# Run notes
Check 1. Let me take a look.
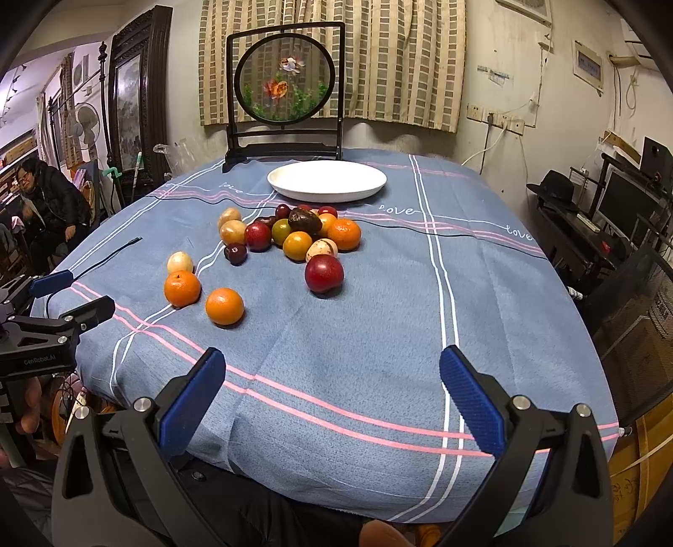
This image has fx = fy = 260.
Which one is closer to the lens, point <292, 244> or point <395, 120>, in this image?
point <292, 244>
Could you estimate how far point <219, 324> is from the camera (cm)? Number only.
23.4
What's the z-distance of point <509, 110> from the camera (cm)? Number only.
90.0
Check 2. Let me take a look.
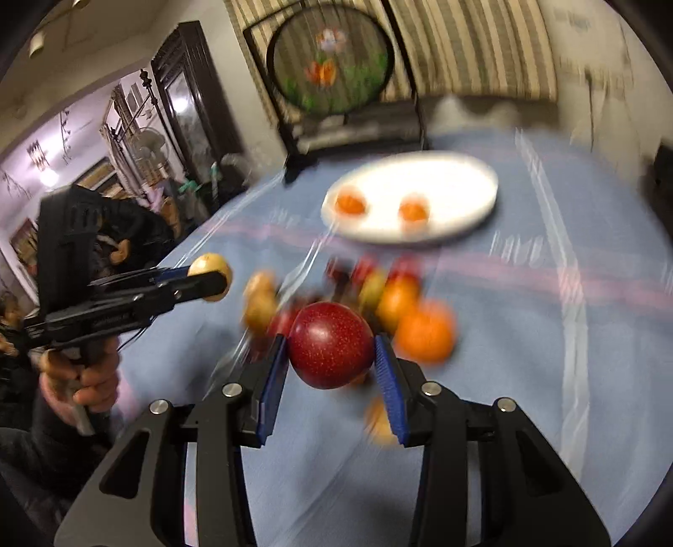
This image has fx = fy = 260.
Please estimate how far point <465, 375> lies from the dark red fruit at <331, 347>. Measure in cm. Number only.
12.0
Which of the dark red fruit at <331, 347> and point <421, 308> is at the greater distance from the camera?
point <421, 308>
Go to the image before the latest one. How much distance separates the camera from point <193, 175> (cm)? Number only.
63.5
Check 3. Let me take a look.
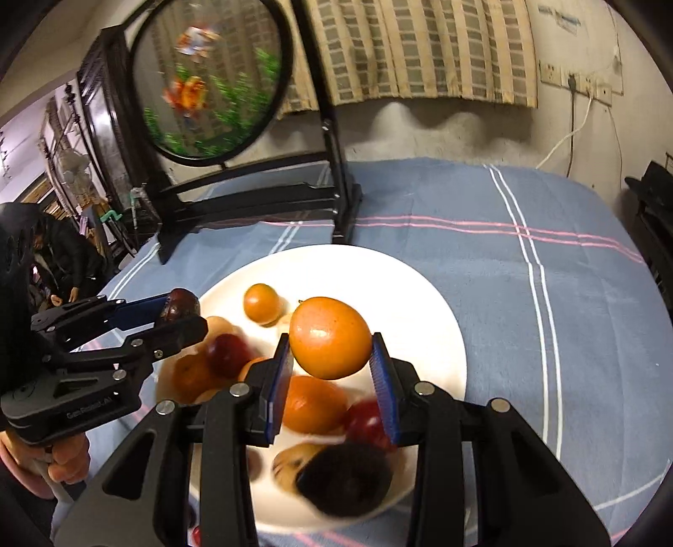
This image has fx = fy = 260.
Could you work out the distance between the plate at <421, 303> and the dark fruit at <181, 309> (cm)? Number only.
17.2
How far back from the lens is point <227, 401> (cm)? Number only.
6.9
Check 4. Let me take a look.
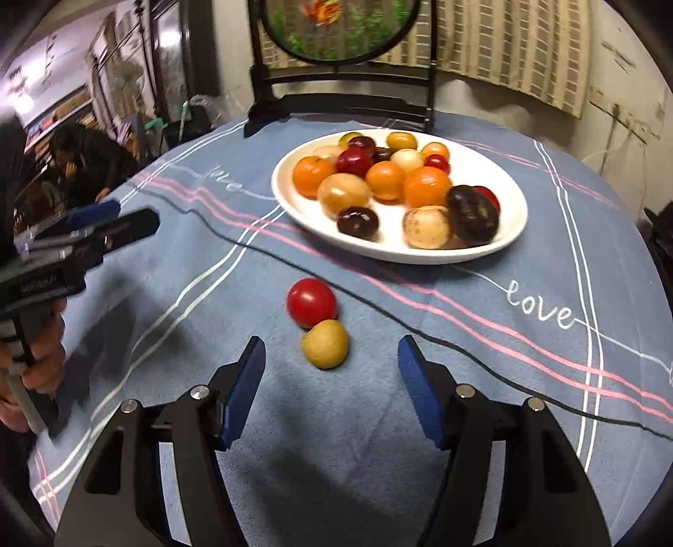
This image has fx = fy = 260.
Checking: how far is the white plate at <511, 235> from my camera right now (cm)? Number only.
15.6
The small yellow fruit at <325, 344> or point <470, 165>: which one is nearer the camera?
small yellow fruit at <325, 344>
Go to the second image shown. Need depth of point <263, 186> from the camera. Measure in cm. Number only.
63.7
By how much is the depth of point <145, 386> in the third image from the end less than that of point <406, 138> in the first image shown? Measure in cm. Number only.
92.8
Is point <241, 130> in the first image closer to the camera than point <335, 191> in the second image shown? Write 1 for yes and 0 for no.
0
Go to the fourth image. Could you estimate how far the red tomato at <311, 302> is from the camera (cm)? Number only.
14.8
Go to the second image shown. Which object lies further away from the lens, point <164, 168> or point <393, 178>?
point <164, 168>
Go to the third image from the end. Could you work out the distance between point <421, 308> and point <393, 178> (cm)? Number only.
30.7
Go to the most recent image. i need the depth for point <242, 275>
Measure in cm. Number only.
19.5
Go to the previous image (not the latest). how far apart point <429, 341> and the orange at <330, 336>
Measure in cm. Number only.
10.7
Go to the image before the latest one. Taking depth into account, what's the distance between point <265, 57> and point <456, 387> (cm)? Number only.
36.3
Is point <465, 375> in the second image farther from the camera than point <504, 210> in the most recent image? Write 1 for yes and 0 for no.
0
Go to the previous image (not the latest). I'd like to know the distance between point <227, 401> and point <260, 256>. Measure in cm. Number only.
27.8
